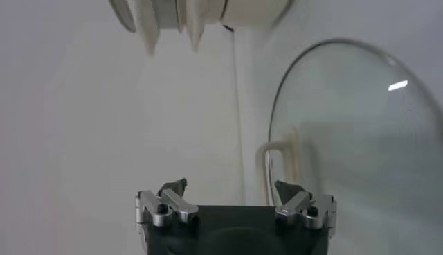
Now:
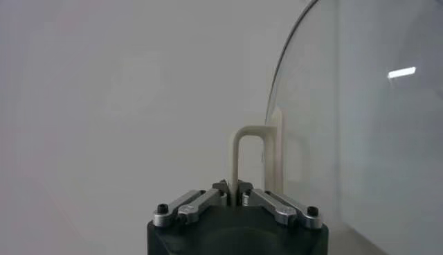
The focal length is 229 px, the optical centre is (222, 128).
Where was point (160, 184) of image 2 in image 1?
[59, 222]
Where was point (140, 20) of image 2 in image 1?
[30, 49]
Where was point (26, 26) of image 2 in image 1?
out of view
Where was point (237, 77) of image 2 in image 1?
[138, 106]
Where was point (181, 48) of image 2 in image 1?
[78, 79]
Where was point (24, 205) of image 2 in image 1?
out of view
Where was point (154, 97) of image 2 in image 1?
[49, 130]
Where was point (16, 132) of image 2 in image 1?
out of view
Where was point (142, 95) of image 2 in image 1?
[36, 128]
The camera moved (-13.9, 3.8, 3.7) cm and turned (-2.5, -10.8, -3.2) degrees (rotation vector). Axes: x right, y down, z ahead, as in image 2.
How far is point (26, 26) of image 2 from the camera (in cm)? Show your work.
In image 1: out of view, so can't triangulate
Depth ≈ 60.8 cm
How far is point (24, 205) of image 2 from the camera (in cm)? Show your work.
In image 1: out of view, so can't triangulate
Depth ≈ 61.1 cm
